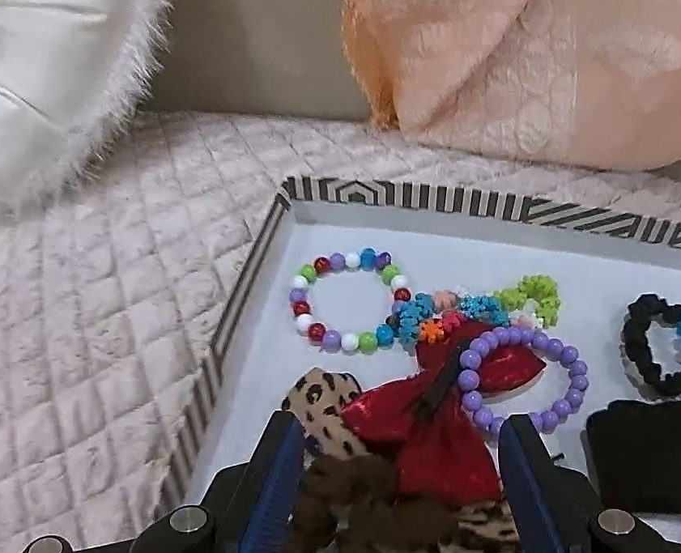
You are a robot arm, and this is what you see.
From this vantage point, how far off is the red bow seen at 446,427? Round it.
=> 19 cm
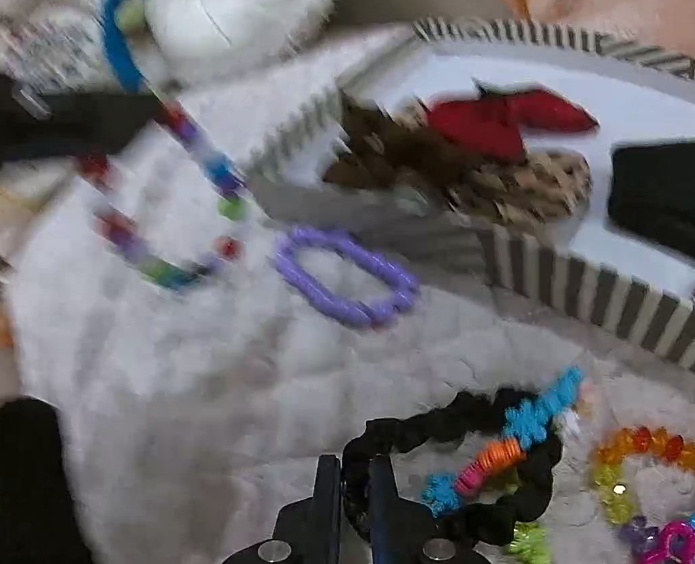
From this vantage point, how far off is the tray wall seen at 612,303? Round it.
=> 12 cm
